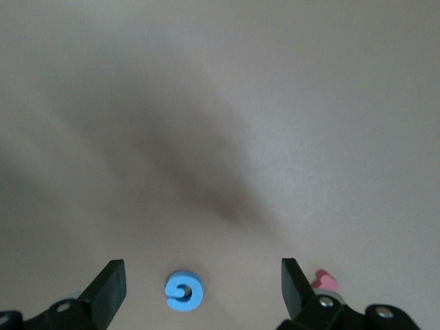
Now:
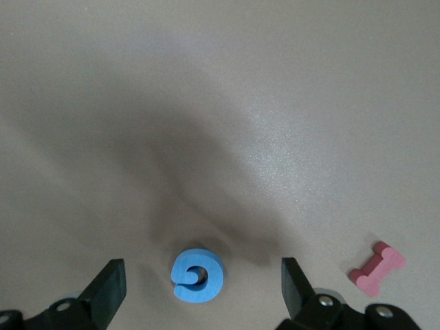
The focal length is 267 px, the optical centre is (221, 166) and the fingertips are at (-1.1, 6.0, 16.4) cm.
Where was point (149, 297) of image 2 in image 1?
[141, 309]
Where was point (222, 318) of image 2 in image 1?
[202, 322]
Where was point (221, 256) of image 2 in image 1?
[201, 277]
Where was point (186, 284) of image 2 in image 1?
[176, 297]
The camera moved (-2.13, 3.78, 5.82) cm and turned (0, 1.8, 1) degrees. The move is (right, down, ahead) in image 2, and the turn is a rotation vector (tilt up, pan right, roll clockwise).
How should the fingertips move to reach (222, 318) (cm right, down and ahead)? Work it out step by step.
Same point in image 1: (202, 322)
Lens distortion: small
Corrected for the turn = (202, 322) rotated by (0, -1.8, -1) degrees = (196, 323)
Shift in x = 196 - 222 = -26 px
Pixels from centre = 196 - 221 = -25 px
Depth = (focal length × move right - pixels from centre × move ahead) / shift = (267 × (-2.13) - (-25) × 5.82) / (-26) = (-568.71 - (-145.5)) / (-26) = -423.21 / (-26) = 16.3 cm
Right of the camera = (x - centre x) × depth / focal length = (222 - 221) × 16.3 / 267 = 0.1 cm
Down from the camera = (y - centre y) × depth / focal length = (318 - 166) × 16.3 / 267 = 9.3 cm
Offset = (right, down, depth) - fingertips = (0.1, 9.3, 16.3) - (-1.1, 6.0, 16.4) = (1.2, 3.3, -0.1) cm
Between the fingers? no
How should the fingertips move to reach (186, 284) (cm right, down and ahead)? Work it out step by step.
Same point in image 1: (176, 297)
Lens distortion: small
Corrected for the turn = (176, 297) rotated by (0, -1.8, -1) degrees = (170, 299)
Shift in x = 170 - 186 = -16 px
Pixels from centre = 170 - 221 = -51 px
Depth = (focal length × move right - pixels from centre × move ahead) / shift = (267 × (-2.13) - (-51) × 5.82) / (-16) = (-568.71 - (-296.82)) / (-16) = -271.89 / (-16) = 17.0 cm
Right of the camera = (x - centre x) × depth / focal length = (186 - 221) × 17.0 / 267 = -2.2 cm
Down from the camera = (y - centre y) × depth / focal length = (284 - 166) × 17.0 / 267 = 7.5 cm
Offset = (right, down, depth) - fingertips = (-2.2, 7.5, 17.0) - (-1.1, 6.0, 16.4) = (-1.1, 1.5, 0.6) cm
Between the fingers? maybe
